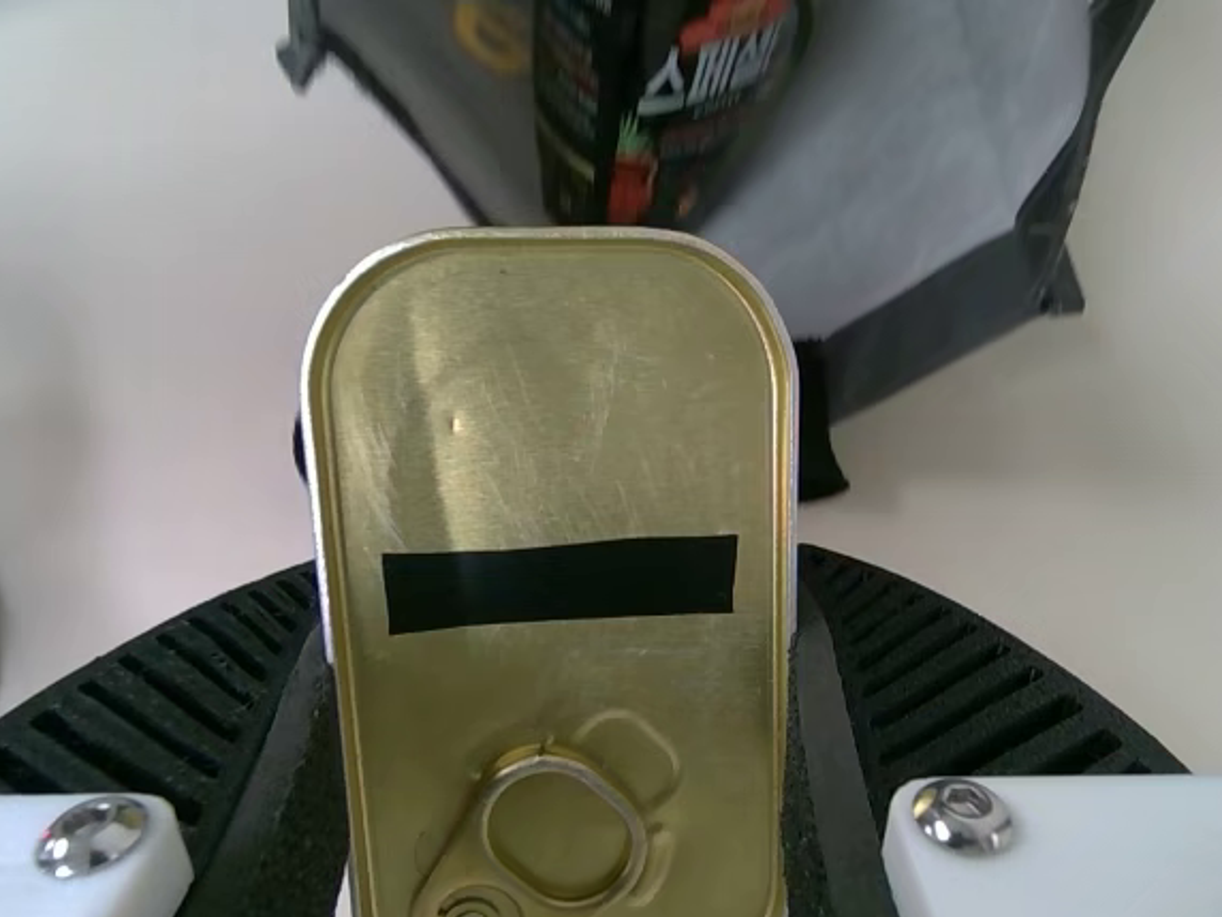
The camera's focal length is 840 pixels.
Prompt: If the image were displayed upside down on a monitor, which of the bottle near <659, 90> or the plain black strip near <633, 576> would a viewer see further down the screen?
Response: the bottle

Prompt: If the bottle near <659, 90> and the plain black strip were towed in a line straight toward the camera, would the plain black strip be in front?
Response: yes

